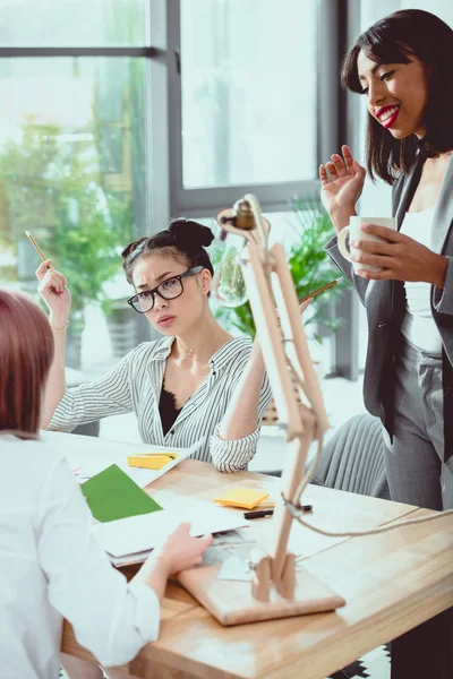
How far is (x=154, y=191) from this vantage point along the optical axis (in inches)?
199

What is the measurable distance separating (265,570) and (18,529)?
335mm

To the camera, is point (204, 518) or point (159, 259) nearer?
point (204, 518)

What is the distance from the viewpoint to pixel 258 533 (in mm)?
1658

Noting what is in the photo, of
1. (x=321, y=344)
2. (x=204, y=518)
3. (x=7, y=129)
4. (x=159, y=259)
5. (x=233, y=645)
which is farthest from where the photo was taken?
(x=321, y=344)

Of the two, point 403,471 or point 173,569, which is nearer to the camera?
point 173,569

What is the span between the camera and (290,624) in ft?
4.29

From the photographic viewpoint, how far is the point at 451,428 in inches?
76.0

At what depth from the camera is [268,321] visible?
1252 millimetres

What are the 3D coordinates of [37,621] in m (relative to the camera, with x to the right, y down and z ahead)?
(-0.25, 0.37, 1.31)

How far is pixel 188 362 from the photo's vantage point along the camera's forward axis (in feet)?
8.04

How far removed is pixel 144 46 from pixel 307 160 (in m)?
1.27

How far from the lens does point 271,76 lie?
18.2 ft

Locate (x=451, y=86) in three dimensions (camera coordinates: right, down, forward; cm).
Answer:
(45, -50, 197)

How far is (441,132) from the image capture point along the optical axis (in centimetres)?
202

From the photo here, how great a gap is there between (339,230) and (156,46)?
10.1ft

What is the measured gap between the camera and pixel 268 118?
18.4ft

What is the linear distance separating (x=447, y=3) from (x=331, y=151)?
1.27 meters

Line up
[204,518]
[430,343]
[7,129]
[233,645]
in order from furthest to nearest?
1. [7,129]
2. [430,343]
3. [204,518]
4. [233,645]

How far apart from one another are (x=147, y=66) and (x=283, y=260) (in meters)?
3.89

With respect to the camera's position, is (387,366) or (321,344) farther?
(321,344)

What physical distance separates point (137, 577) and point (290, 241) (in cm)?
437

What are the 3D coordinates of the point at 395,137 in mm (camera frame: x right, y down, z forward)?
(361, -431, 2113)
